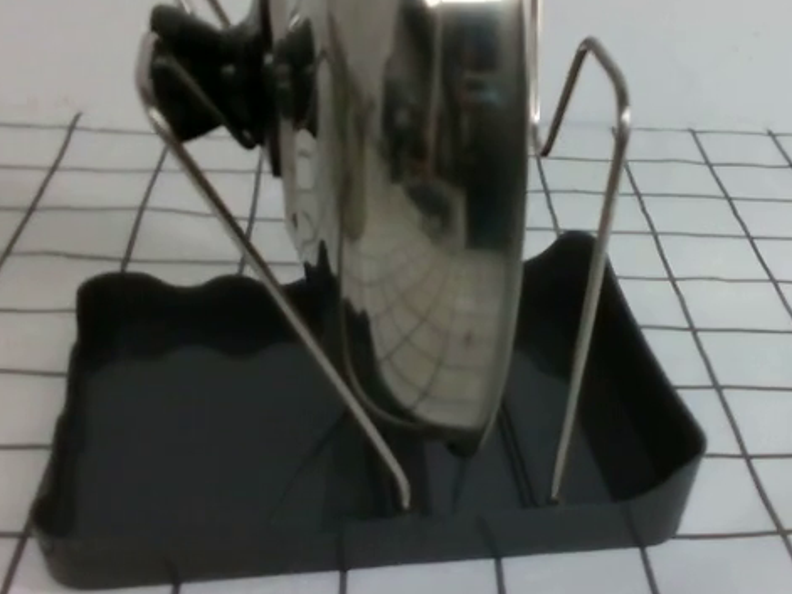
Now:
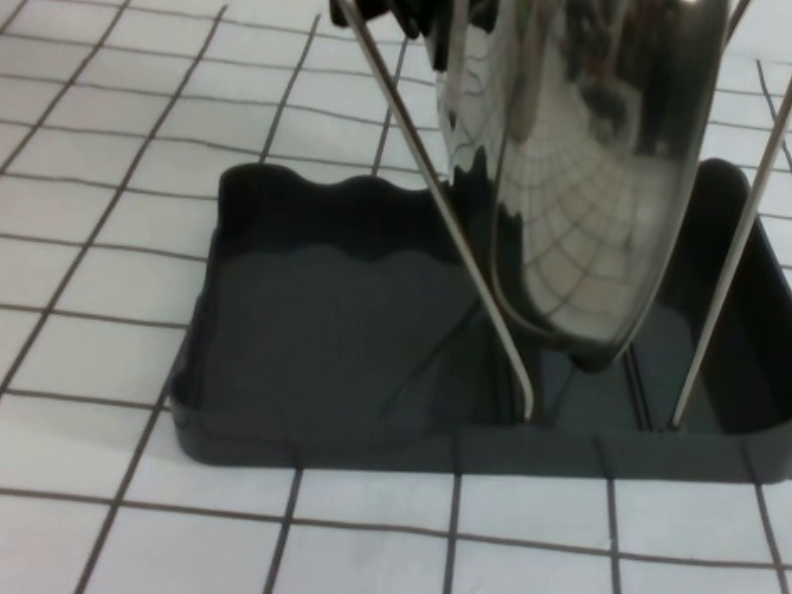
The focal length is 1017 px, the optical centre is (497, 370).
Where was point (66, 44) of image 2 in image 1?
out of view
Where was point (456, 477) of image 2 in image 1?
[341, 573]
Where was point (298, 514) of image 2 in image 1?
out of view
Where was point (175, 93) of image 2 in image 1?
[30, 206]
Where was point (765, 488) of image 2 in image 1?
[650, 550]
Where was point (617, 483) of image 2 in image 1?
[505, 562]
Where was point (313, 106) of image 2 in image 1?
[175, 207]
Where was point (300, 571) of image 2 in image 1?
out of view
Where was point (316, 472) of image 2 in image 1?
[195, 585]
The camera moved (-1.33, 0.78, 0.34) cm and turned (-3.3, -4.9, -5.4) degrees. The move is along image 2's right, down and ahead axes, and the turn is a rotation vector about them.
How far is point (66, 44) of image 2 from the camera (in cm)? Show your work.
Same point in image 1: out of view, so can't triangulate
Depth ≈ 50.3 cm
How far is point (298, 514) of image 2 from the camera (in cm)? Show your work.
Same point in image 1: out of view, so can't triangulate
Depth ≈ 31.7 cm
